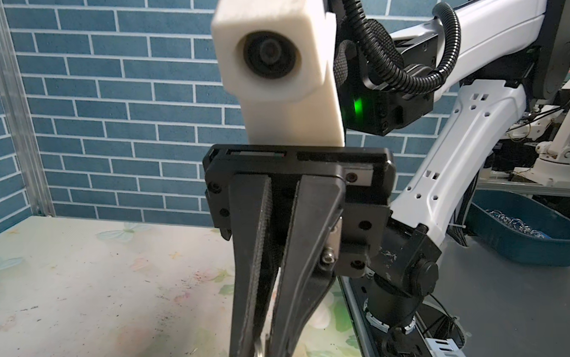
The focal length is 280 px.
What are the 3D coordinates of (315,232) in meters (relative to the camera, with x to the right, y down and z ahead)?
(0.012, 0.022, 0.120)

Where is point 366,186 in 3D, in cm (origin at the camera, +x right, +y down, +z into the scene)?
(4.0, 0.5, 14.9)

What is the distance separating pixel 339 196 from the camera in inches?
5.13

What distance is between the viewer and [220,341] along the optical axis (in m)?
0.359

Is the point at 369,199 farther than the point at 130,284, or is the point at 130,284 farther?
the point at 130,284

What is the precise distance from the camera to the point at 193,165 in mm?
645

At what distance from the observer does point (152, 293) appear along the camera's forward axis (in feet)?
1.397

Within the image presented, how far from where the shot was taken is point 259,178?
0.453ft

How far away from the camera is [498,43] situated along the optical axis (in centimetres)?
33.4

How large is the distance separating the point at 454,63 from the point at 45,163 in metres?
0.806

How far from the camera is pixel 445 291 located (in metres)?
0.513

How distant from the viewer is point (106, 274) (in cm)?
45.2

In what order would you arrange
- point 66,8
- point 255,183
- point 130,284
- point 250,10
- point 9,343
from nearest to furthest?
point 250,10, point 255,183, point 9,343, point 130,284, point 66,8

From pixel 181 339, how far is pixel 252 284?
31.5 cm

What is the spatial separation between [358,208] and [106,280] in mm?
466

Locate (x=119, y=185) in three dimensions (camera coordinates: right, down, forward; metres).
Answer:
(-0.400, 0.018, 0.654)

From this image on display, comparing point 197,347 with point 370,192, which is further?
point 197,347

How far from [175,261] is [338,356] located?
0.317m

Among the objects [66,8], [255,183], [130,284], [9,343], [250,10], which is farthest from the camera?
[66,8]

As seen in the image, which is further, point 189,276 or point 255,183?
point 189,276

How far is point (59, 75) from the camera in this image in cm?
58.3

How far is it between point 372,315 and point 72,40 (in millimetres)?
736

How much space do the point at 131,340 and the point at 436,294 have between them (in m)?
0.482
